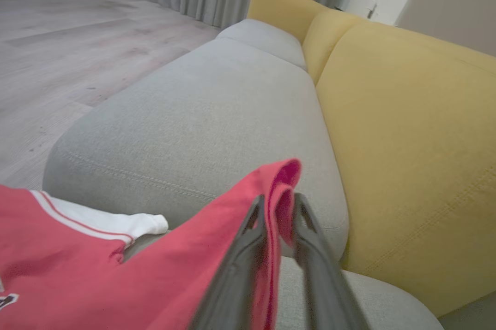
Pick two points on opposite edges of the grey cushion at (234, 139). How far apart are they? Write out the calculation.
Actual size ≈ 52.7 cm
Edge pixels: (86, 114), (333, 156)
Size in pixels = sqrt((333 - 86)^2 + (156 - 114)^2) = 251 px
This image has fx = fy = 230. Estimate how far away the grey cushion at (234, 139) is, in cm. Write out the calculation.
Distance = focal length * actual size / size in pixels = 230 * 52.7 / 251 = 48.3 cm
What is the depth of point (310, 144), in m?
0.579
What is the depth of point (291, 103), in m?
0.730
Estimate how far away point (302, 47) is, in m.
1.957
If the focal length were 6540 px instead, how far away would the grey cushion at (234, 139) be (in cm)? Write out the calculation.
Distance = focal length * actual size / size in pixels = 6540 * 52.7 / 251 = 1373.1 cm
